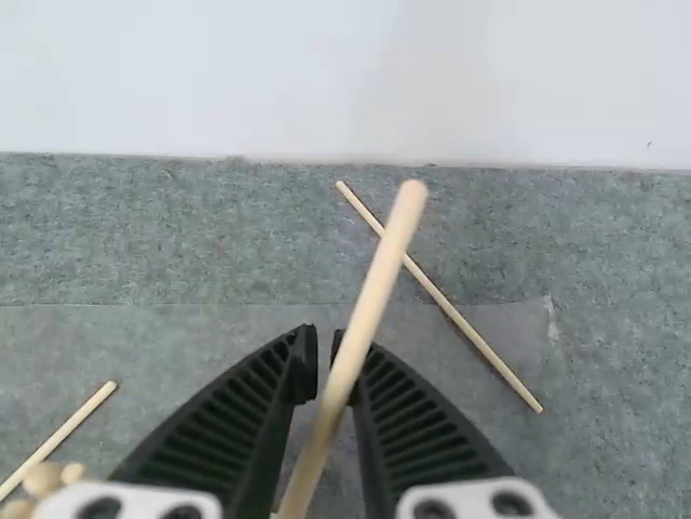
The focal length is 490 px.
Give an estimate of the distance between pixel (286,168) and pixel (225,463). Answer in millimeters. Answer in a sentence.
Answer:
The actual distance between pixel (286,168) and pixel (225,463) is close to 279 mm.
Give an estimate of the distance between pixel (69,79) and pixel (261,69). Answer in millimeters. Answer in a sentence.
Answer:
The actual distance between pixel (69,79) and pixel (261,69) is close to 118 mm.
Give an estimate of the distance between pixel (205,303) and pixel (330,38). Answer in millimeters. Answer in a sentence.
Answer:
The actual distance between pixel (205,303) and pixel (330,38) is close to 172 mm.
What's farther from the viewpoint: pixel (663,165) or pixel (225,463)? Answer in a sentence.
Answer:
Of pixel (663,165) and pixel (225,463), the camera is farther from pixel (663,165).
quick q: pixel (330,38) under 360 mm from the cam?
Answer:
yes
